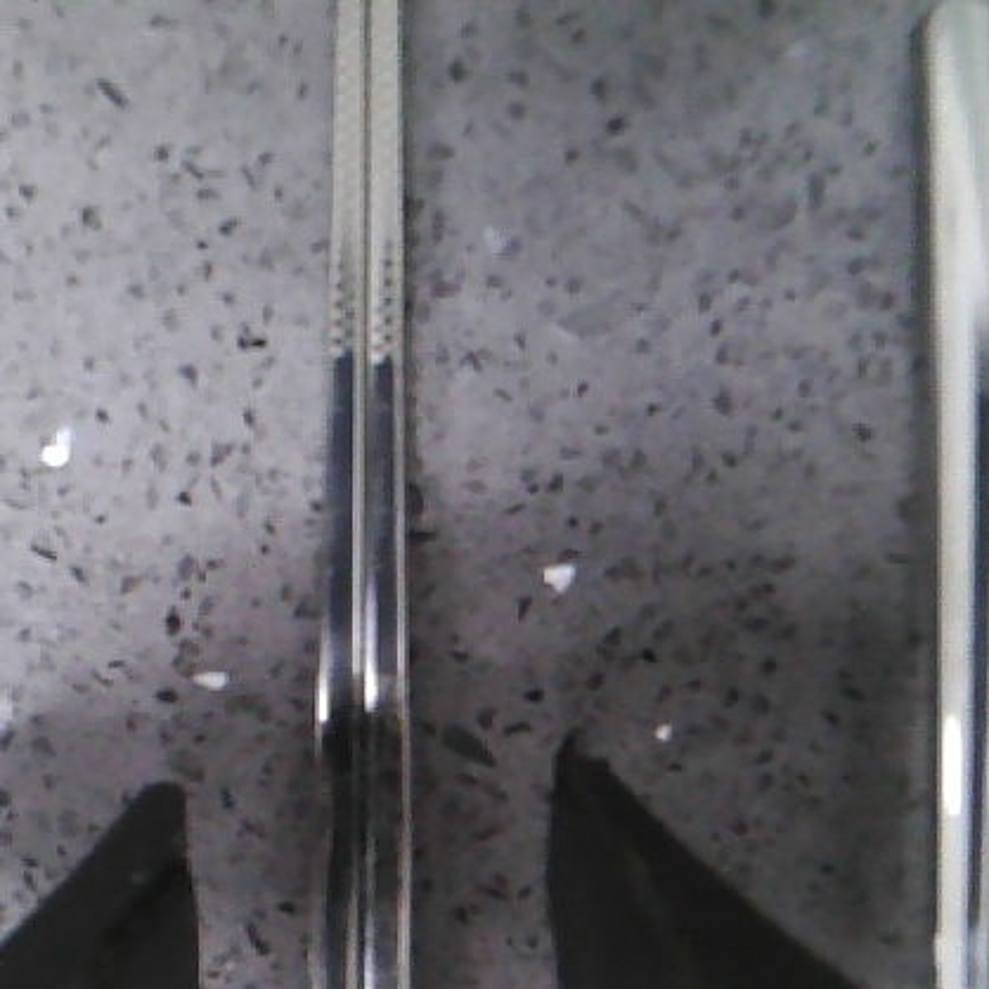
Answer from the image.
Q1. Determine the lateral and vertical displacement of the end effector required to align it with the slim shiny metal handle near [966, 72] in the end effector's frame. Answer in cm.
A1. 6 cm right, 7 cm up

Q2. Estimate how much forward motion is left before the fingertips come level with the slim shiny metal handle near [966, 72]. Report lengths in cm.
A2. 4 cm

